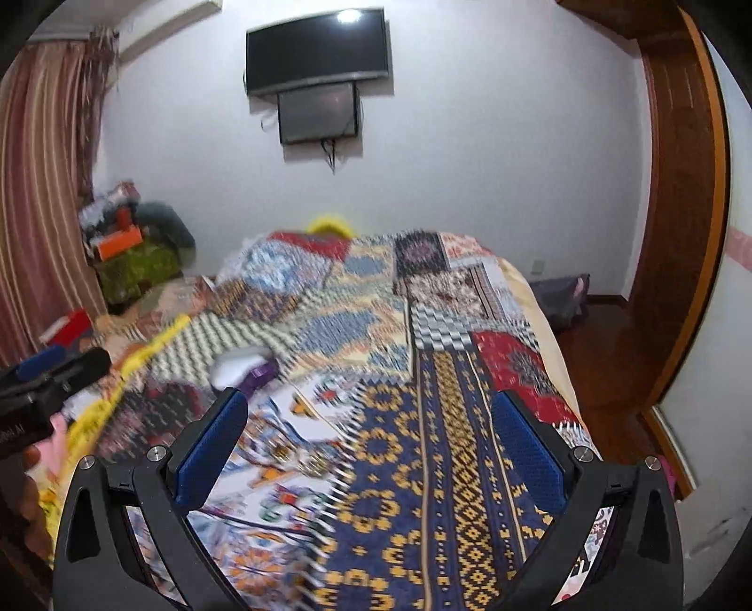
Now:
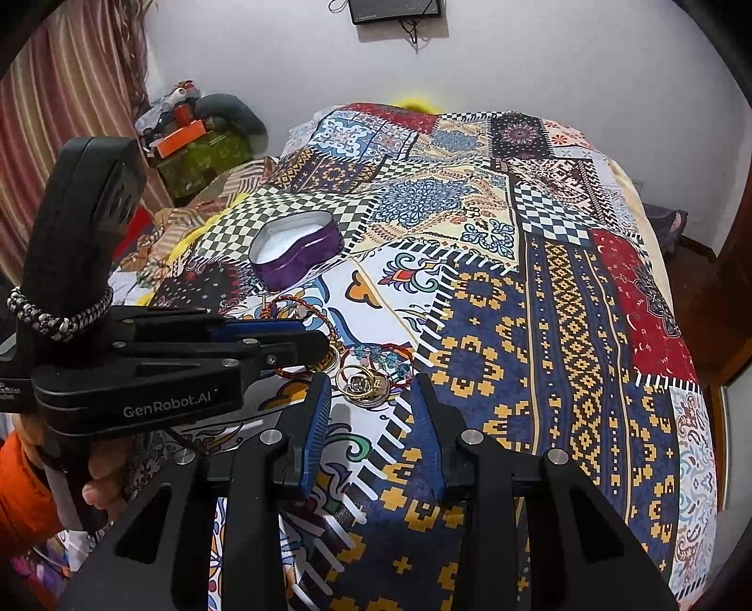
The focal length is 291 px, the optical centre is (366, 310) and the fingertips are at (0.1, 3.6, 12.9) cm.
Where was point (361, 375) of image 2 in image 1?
[311, 460]
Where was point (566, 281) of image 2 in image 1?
[449, 379]
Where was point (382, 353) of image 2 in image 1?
[322, 446]
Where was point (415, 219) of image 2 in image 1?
[333, 348]
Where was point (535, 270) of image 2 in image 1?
[425, 376]
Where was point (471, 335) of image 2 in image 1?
[378, 428]
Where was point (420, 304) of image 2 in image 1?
[343, 413]
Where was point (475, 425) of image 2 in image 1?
[387, 478]
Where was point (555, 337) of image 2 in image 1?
[439, 420]
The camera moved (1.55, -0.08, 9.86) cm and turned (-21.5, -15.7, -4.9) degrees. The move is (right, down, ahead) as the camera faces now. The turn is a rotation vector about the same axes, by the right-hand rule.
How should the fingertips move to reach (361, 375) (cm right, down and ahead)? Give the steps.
In image 1: (311, 460)
Lens distortion: too large to triangulate
Depth ≈ 15.4 cm
Right of the camera = (x - centre x) × depth / focal length = (361 - 366) × 15.4 / 291 = -0.3 cm
Down from the camera = (y - centre y) × depth / focal length = (375 - 310) × 15.4 / 291 = 3.4 cm
Offset = (right, down, depth) - fingertips = (-0.3, 3.4, 15.4) - (0.1, 3.6, 12.9) = (-0.4, -0.2, 2.5) cm
Is that point where the fingertips would close? no
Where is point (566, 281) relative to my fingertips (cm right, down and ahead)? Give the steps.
In image 1: (449, 379)
Lens distortion: too large to triangulate
Depth ≈ 20.6 cm
Right of the camera ≈ 17.2 cm
Down from the camera ≈ -2.5 cm
Offset = (right, down, depth) - fingertips = (17.2, -2.5, 20.6) - (0.1, 3.6, 12.9) = (17.1, -6.1, 7.7) cm
Is that point where the fingertips would close? no
